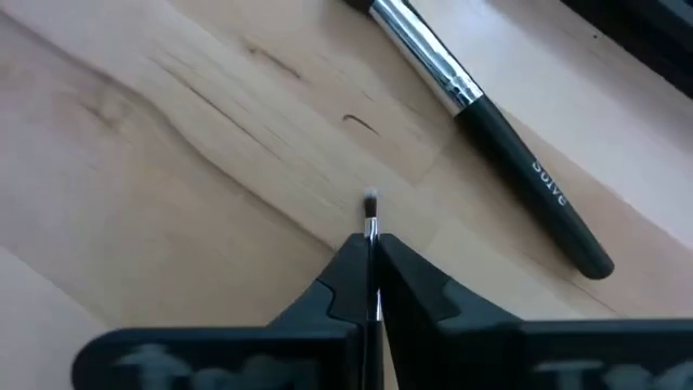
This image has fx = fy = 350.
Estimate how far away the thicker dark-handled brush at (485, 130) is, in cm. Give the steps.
True size ≈ 1.1 cm
Opposite edges: (472, 142), (502, 116)
Size in the image = √((502 − 472)² + (142 − 116)²) = 40 px
Distance = focal length × true size ÷ size in the image = 350 × 1.1 ÷ 40 = 9.6 cm
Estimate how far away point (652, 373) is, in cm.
3.6
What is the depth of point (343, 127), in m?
0.11
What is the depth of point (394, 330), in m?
0.09
